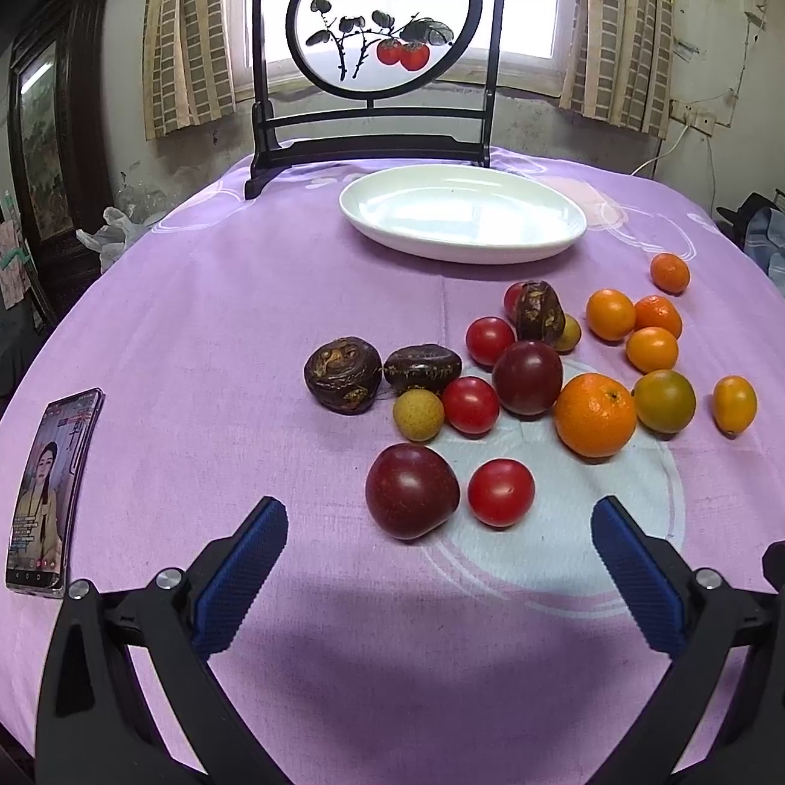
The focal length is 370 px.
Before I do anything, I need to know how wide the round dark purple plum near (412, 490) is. For the round dark purple plum near (412, 490), the width is 0.037 m.
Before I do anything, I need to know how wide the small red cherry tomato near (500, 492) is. For the small red cherry tomato near (500, 492), the width is 0.029 m.
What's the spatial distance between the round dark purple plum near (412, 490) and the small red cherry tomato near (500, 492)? The estimated distance from the small red cherry tomato near (500, 492) to the round dark purple plum near (412, 490) is 0.039 m.
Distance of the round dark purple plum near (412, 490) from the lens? The round dark purple plum near (412, 490) appears at a camera distance of 0.138 m.
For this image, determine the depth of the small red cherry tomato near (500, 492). The camera depth at the small red cherry tomato near (500, 492) is 0.152 m.
